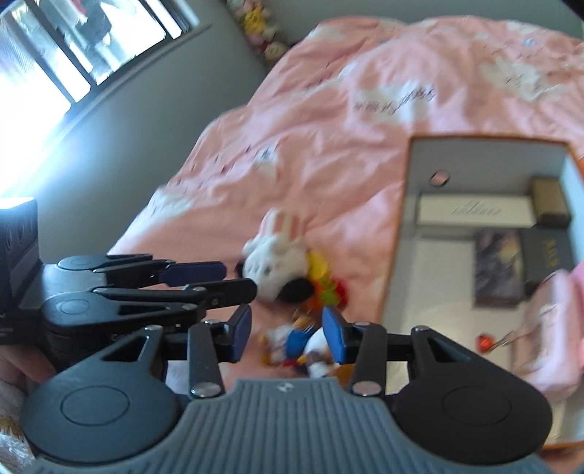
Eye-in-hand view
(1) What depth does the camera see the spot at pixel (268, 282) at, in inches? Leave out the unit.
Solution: 12.0
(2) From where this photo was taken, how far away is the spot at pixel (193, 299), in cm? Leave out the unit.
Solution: 15.7
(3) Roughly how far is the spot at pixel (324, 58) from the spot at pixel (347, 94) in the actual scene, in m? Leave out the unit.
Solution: 0.349
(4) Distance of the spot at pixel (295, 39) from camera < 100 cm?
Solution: Nope
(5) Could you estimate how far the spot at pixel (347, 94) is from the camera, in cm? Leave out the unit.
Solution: 52.6
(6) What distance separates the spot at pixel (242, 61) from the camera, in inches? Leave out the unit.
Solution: 67.2
